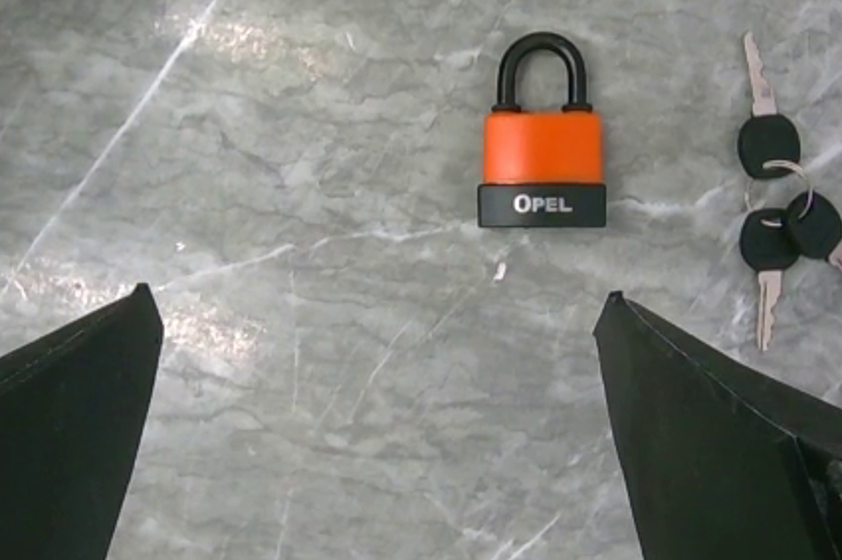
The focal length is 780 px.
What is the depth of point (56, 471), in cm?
10.7
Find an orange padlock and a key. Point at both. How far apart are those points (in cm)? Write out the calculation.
Orange padlock: pixel (543, 155), depth ≈ 27.6 cm
Key: pixel (817, 232), depth ≈ 28.0 cm
Difference in the image plane ≈ 10.3 cm
Depth difference = 28.0 − 27.6 = 0.4 cm
Straight-line distance = √(difference in the image plane² + depth difference²) = √(10.3² + 0.4²) = 10.3 cm
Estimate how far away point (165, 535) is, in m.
0.328
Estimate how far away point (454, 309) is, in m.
0.306
